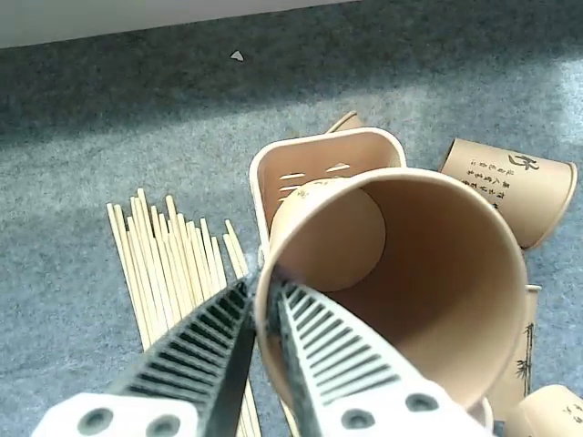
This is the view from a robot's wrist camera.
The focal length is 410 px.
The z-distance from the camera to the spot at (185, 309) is 314 millimetres.
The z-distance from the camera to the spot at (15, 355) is 306 millimetres.
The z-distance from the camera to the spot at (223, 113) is 370 millimetres.
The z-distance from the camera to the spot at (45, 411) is 296 millimetres.
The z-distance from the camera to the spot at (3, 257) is 327 millimetres.
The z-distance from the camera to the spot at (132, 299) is 318 millimetres.
